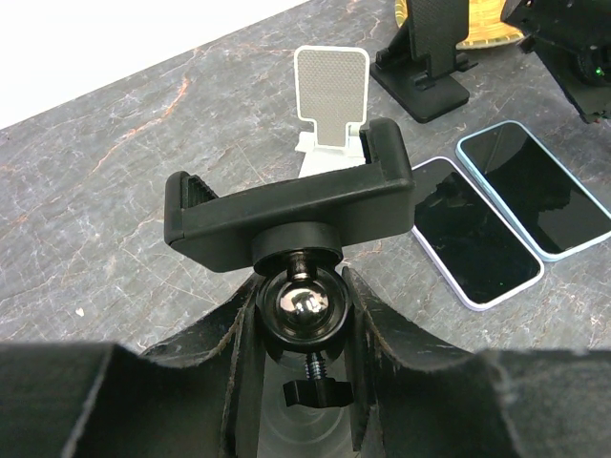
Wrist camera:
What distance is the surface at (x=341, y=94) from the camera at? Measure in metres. 0.332 metres
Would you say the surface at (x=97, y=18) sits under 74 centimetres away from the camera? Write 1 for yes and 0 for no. 1
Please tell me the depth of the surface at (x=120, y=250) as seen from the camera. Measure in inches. 15.2 inches
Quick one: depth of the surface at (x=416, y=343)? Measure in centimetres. 7.5 centimetres
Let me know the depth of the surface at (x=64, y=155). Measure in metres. 0.467 metres
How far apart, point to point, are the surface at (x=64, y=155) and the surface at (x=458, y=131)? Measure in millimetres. 476 millimetres
